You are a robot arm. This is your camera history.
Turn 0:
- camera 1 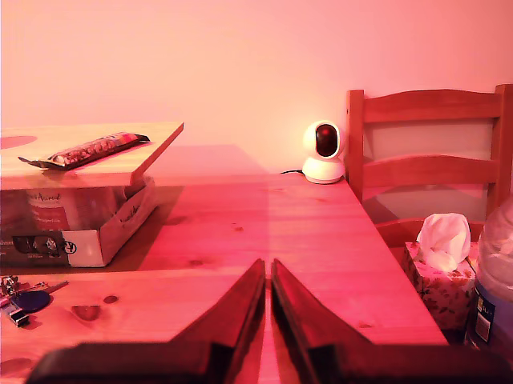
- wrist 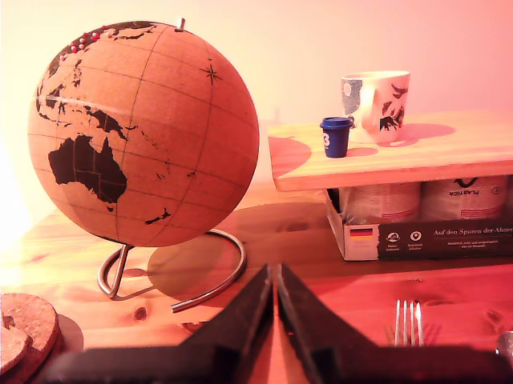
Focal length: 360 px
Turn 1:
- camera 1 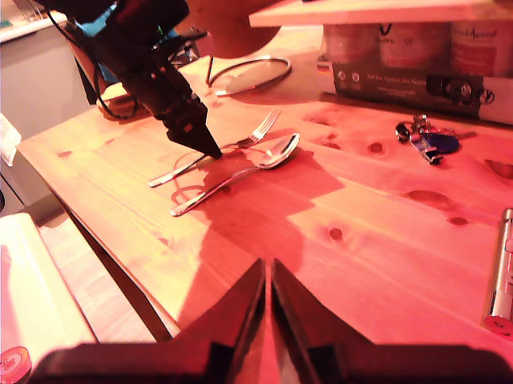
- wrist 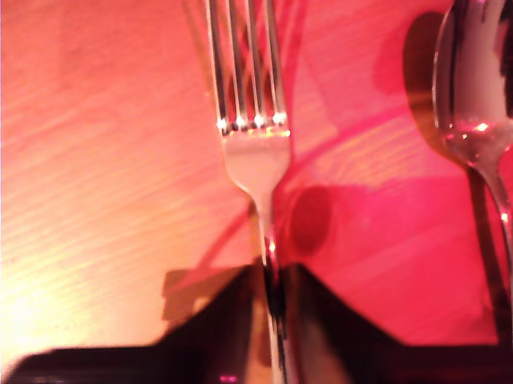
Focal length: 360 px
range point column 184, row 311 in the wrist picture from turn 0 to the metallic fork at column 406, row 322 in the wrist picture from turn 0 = 24.6 cm
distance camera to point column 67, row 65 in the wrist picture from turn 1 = 14.5 cm
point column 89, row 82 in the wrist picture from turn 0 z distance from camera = 32.0 cm
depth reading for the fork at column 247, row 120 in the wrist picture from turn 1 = 14.3 cm
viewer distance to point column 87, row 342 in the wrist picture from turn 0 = 38.8 cm
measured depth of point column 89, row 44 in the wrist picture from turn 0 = 33.8 cm
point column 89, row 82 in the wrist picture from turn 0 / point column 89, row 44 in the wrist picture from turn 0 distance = 4.6 cm
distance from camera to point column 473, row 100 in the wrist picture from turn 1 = 13.0 cm
